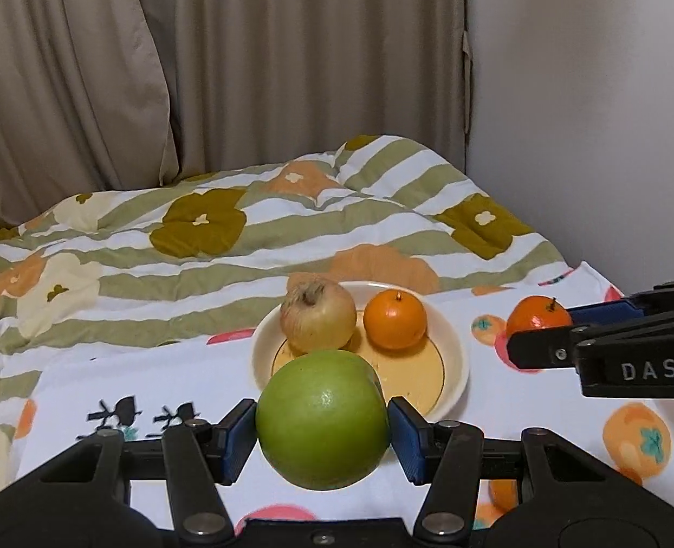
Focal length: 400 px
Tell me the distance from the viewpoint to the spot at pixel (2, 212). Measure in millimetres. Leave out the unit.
1136
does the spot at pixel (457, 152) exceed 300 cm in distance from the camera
Nope
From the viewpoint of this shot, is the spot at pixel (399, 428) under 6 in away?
Yep
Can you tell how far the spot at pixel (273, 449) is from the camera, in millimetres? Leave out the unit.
122
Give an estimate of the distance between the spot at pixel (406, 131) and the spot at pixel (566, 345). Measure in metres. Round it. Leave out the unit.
1.43
